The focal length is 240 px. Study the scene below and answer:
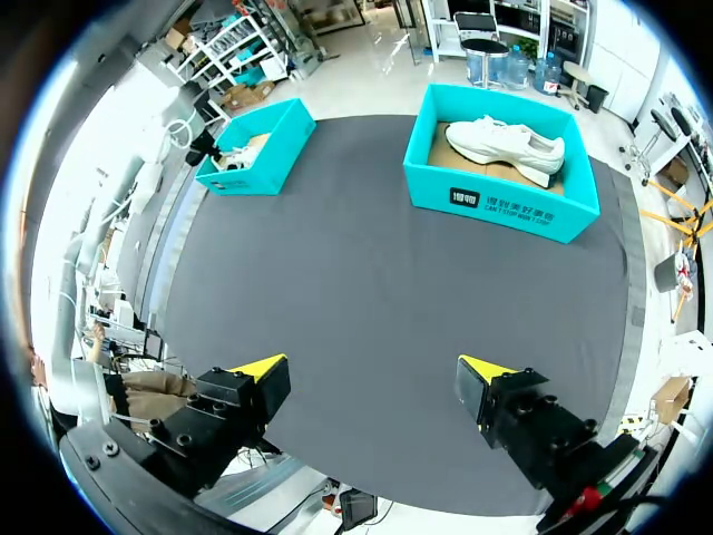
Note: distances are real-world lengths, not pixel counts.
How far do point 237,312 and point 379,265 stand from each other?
1.353 feet

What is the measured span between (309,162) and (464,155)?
436mm

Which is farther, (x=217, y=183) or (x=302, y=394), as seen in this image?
(x=217, y=183)

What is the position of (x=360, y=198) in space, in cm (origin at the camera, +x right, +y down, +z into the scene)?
(-3.3, -17.9, 53.8)

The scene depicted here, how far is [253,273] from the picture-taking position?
0.575 metres

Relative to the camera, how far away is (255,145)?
74.7cm

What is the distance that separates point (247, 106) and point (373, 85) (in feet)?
7.274

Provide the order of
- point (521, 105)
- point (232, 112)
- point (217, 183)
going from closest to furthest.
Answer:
point (521, 105) → point (217, 183) → point (232, 112)

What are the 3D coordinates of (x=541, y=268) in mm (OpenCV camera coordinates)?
(342, -13, 389)

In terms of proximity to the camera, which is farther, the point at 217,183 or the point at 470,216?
the point at 217,183

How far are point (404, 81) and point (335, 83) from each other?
2.853 feet

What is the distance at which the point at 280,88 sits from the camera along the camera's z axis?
242.5 centimetres

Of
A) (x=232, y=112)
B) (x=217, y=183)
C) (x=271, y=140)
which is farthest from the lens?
(x=232, y=112)

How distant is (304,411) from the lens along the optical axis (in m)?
0.447

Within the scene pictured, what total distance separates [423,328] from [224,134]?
970mm

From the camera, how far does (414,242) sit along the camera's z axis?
0.475 metres

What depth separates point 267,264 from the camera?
56.7 centimetres

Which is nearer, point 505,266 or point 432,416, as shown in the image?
point 432,416

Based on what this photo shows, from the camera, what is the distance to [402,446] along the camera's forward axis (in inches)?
14.85

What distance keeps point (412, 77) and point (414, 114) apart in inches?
28.75

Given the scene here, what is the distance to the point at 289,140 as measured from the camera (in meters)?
0.585

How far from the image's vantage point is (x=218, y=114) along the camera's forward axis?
2457 millimetres

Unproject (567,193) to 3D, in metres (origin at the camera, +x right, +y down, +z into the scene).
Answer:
(0.449, -0.188, 0.381)
